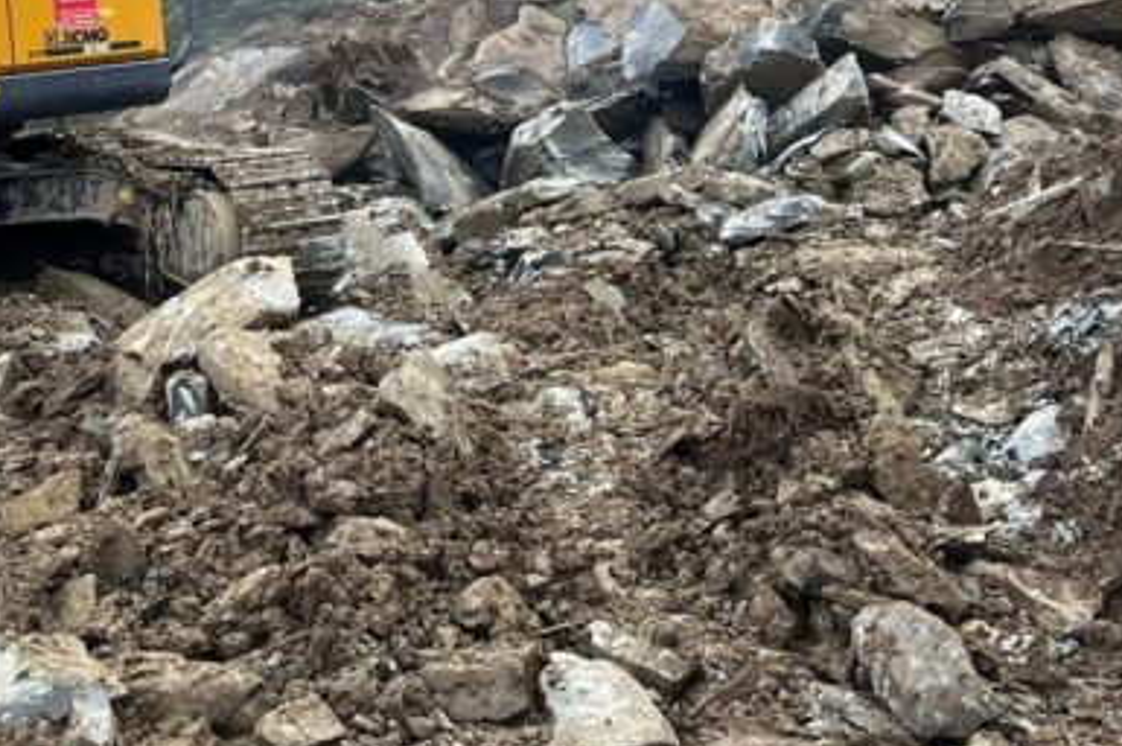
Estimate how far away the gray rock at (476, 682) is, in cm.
412.1
